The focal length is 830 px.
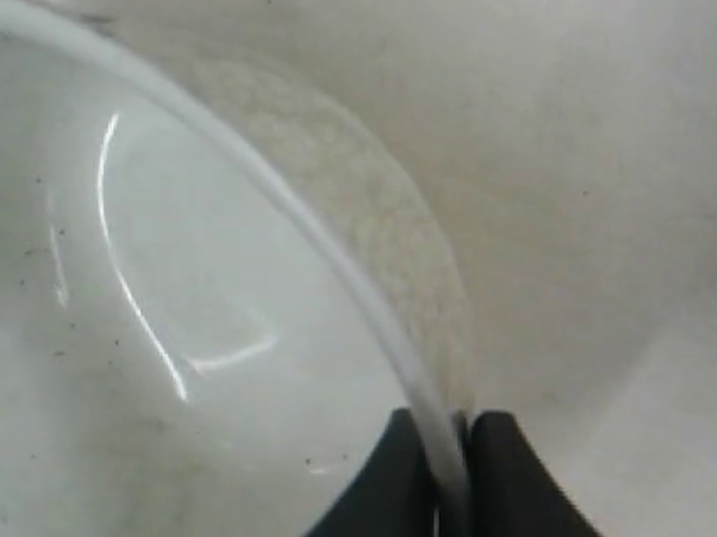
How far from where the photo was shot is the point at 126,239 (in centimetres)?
17.6

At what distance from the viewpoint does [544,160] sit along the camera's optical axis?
0.146 m

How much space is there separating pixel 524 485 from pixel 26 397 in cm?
11.7

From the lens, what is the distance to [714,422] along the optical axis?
156 mm

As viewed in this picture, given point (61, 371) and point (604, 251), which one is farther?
point (61, 371)

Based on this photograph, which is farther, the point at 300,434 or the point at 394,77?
the point at 300,434

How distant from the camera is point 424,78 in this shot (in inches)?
5.85

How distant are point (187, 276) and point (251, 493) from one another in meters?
0.047

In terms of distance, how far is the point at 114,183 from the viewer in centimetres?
17.0

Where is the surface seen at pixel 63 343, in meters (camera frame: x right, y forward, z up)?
(-0.060, 0.178, -0.015)

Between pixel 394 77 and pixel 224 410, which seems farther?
pixel 224 410

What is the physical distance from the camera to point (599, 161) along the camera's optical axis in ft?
0.466

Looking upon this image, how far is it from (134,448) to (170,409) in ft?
0.034

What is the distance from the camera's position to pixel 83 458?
0.579ft

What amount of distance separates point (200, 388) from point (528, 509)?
0.111 m

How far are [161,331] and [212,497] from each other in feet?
0.120

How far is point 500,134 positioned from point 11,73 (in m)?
0.082

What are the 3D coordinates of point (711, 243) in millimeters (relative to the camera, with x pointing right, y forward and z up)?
(61, 140, 4)

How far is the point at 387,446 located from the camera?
103 mm

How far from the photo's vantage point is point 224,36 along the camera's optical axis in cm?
16.2

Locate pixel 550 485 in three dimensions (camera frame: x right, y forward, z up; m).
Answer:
(0.021, 0.093, -0.024)
